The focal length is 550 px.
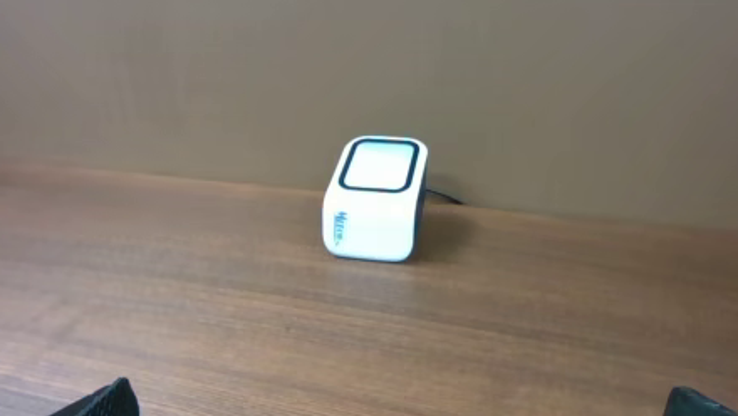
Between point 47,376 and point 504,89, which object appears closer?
point 47,376

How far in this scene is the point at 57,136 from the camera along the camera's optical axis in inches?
31.50

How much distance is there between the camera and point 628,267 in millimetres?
499

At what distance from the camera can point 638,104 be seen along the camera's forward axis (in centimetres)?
53.6

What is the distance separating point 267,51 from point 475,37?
24.2 centimetres

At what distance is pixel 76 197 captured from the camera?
706 mm

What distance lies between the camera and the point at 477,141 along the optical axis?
1.988ft

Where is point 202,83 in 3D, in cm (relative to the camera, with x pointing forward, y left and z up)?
(68.9, 20.6, 15.5)

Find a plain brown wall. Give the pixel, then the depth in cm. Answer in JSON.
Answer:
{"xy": [539, 31], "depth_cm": 53.9}

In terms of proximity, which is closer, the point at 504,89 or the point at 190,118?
the point at 504,89

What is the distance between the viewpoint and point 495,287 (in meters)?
0.477

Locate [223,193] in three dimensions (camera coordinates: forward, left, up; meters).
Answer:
(0.696, 0.181, 0.018)

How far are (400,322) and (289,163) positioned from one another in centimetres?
32.4

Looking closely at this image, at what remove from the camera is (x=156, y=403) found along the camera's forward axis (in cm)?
36.4

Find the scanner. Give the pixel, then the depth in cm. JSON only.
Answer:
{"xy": [374, 198], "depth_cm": 51.5}

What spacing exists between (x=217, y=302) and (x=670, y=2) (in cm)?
49.3

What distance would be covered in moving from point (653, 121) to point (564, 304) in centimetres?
22.9

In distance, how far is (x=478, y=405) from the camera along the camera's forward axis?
34.9cm
